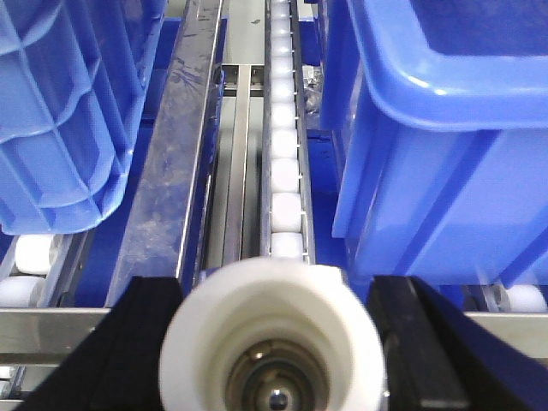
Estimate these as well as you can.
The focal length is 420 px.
Straight-line distance, pixel [7, 181] to the blue box at pixel [429, 154]?
Answer:
Around 0.217 meters.
Okay, how far behind pixel [392, 96] does the blue box at pixel [429, 154] sit?
Answer:
That's about 0.038 meters.
What's the camera's distance to pixel [222, 17]?
Answer:
It's about 0.452 meters away.
Range to pixel [290, 187]?
Answer:
Estimated at 0.331 meters.
What's the length of the vector from pixel [241, 373] to pixel [222, 17]?
Answer:
roughly 0.427 meters
Roughly how far is pixel [284, 305] from pixel [392, 96] in the actual scene?
Answer:
The distance is about 0.069 meters.
Need to know if pixel [302, 220] is further from the camera than pixel [241, 373]. Reply YES or NO.
Answer:
YES
Does pixel [7, 181] lie beyond 0.5 meters of the camera? Reply YES or NO.
Answer:
NO
